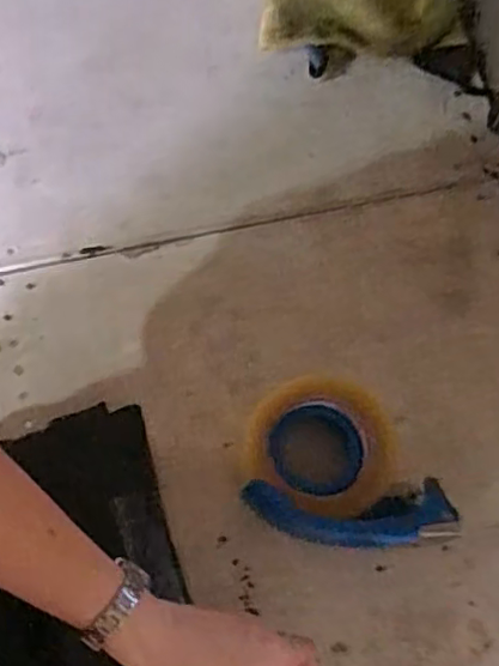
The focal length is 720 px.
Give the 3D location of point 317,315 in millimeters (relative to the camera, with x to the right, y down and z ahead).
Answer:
(57, -10, 671)

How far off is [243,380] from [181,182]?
0.20m

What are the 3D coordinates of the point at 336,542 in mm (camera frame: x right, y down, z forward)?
(69, 167, 564)

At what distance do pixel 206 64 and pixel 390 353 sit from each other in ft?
1.11

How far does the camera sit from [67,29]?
771mm

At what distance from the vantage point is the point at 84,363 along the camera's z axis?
62.0 centimetres

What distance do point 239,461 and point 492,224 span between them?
0.33m

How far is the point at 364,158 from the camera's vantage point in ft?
2.46

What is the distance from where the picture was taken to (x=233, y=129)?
0.74 meters

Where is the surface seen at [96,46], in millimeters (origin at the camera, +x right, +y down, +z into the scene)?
(-157, -274, 765)

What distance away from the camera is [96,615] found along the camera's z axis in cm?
35.9

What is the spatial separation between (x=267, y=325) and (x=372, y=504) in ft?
0.63

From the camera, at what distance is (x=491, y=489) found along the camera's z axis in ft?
2.07

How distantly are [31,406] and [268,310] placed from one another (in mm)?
228

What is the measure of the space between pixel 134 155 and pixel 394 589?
456mm

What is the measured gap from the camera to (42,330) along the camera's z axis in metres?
0.63

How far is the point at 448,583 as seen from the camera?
0.59 metres

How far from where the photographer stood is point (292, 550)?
57.3 cm
